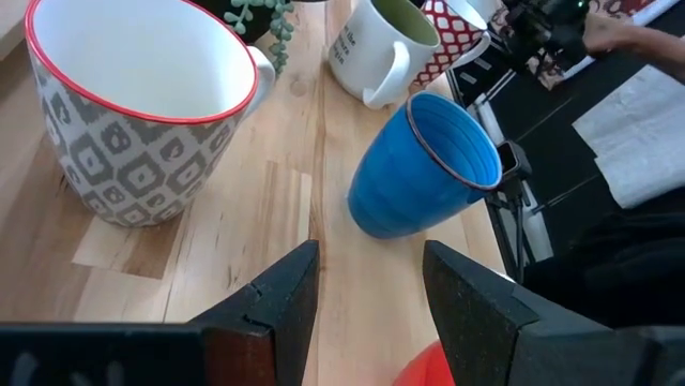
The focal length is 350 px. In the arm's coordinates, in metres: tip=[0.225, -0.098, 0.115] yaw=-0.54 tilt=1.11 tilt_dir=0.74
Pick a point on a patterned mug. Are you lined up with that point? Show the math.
Patterned mug: pixel (151, 90)
Spot straight below the gripper: (251, 356)
Error right in the picture ≈ -0.094 m
Error up in the picture ≈ 0.108 m
Picture right, in the arm's axes = (cos(yaw), sin(yaw)) = (cos(-0.54), sin(-0.54)) = (0.858, -0.514)
Picture up, in the arm's axes = (-sin(yaw), cos(yaw)) = (0.514, 0.858)
Move = error right · picture right + error up · picture up = -0.094 · (0.858, -0.514) + 0.108 · (0.514, 0.858) = (-0.025, 0.141) m
Goal = tip + move = (0.225, -0.098) + (-0.025, 0.141) = (0.200, 0.043) m
Distance to move = √((-0.025)² + 0.141²) = 0.143 m
Lined up (within 0.02 m)? 0.143 ≥ 0.02, so no
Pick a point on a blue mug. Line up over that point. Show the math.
Blue mug: pixel (429, 169)
Spot straight below the gripper: (251, 356)
Error right in the picture ≈ 0.068 m
Error up in the picture ≈ 0.095 m
Picture right, in the arm's axes = (cos(yaw), sin(yaw)) = (cos(-0.54), sin(-0.54)) = (0.858, -0.514)
Picture up, in the arm's axes = (-sin(yaw), cos(yaw)) = (0.514, 0.858)
Move = error right · picture right + error up · picture up = 0.068 · (0.858, -0.514) + 0.095 · (0.514, 0.858) = (0.107, 0.047) m
Goal = tip + move = (0.225, -0.098) + (0.107, 0.047) = (0.332, -0.051) m
Distance to move = √(0.107² + 0.047²) = 0.117 m
Lined up before the move (within 0.02 m)? 0.117 ≥ 0.02, so no
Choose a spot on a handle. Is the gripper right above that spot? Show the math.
Handle: pixel (379, 97)
Spot straight below the gripper: (251, 356)
Error right in the picture ≈ 0.076 m
Error up in the picture ≈ 0.244 m
Picture right, in the arm's axes = (cos(yaw), sin(yaw)) = (cos(-0.54), sin(-0.54)) = (0.858, -0.514)
Picture up, in the arm's axes = (-sin(yaw), cos(yaw)) = (0.514, 0.858)
Move = error right · picture right + error up · picture up = 0.076 · (0.858, -0.514) + 0.244 · (0.514, 0.858) = (0.191, 0.170) m
Goal = tip + move = (0.225, -0.098) + (0.191, 0.170) = (0.416, 0.072) m
Distance to move = √(0.191² + 0.170²) = 0.256 m
Lined up (within 0.02 m)? 0.256 ≥ 0.02, so no
